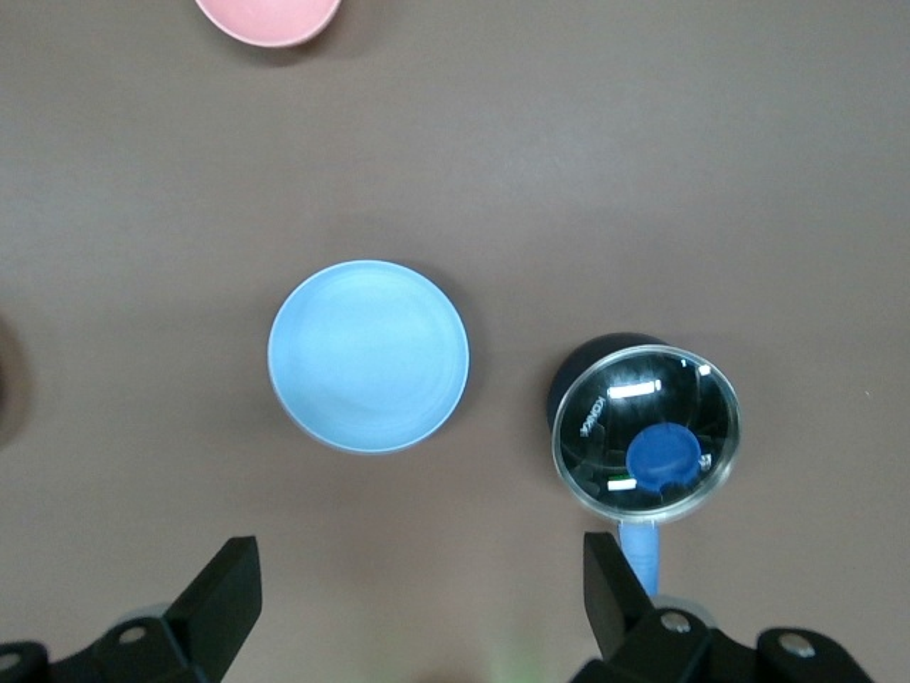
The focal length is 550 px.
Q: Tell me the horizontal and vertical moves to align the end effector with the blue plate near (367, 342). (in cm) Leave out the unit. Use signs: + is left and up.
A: (+7.9, +1.4)
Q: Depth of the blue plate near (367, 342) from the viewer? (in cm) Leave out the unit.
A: 56.8
